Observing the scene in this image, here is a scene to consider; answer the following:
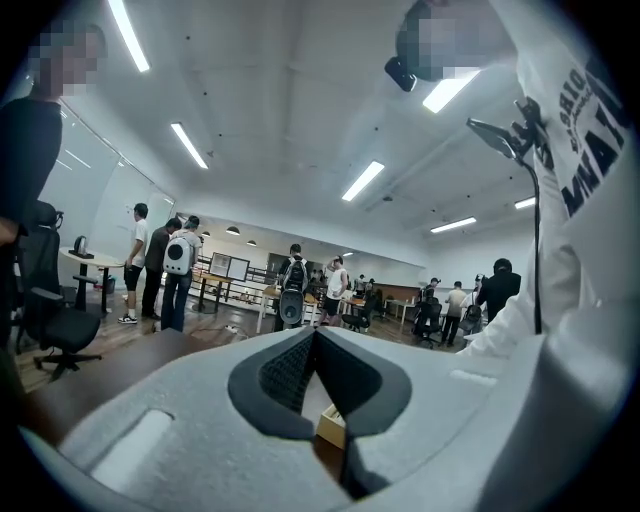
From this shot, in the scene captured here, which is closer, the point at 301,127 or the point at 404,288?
the point at 301,127

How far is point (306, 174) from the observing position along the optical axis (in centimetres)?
362.6

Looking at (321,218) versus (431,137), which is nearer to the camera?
(431,137)

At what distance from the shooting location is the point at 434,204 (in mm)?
3266

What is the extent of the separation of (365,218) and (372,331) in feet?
10.753

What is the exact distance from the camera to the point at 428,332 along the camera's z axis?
9.323 ft

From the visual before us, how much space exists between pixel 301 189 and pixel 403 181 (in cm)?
263.1

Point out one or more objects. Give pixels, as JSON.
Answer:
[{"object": "holder", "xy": [330, 429]}]

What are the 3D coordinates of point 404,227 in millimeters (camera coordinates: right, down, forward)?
(2929, -912, 4672)

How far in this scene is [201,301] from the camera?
259.4cm

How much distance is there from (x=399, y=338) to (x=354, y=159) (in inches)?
172.68

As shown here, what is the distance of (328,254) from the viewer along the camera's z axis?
694.2 centimetres

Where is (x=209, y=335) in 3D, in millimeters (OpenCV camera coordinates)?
(-1601, 1203, 1800)

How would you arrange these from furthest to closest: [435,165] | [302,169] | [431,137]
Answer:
1. [302,169]
2. [435,165]
3. [431,137]

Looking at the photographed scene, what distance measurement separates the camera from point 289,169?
3.539 m

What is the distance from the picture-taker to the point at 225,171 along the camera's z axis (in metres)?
3.602

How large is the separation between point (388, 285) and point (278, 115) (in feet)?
21.529

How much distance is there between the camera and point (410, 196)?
130.92 inches
